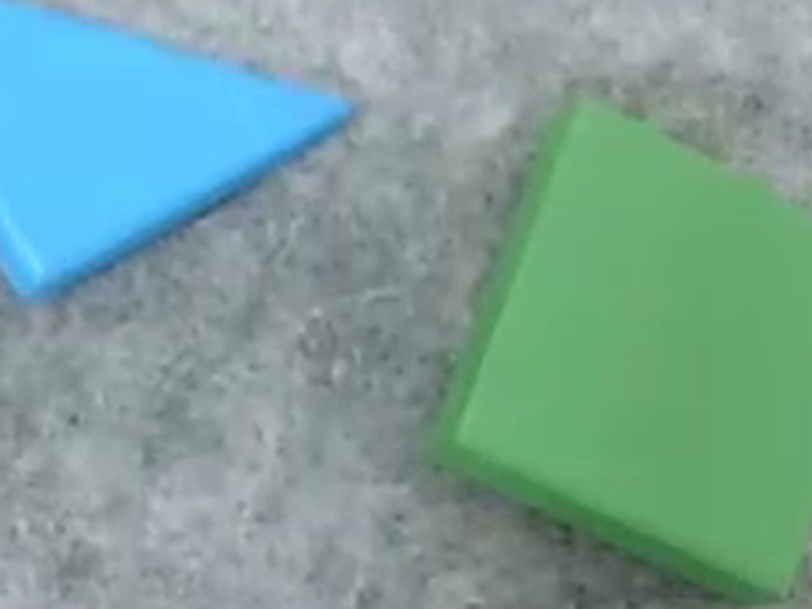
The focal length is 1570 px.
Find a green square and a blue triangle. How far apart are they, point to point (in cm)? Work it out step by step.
Green square: at (673, 344), depth ≈ 14.3 cm
Blue triangle: at (71, 131), depth ≈ 13.5 cm
Offset in the image plane ≈ 5.7 cm
Depth offset = 14.3 − 13.5 = 0.8 cm
Total distance = √(offset in the image plane² + depth offset²) = √(5.7² + 0.8²) = 5.8 cm
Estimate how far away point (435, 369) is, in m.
0.15
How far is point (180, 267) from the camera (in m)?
0.14
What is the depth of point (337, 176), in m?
0.15
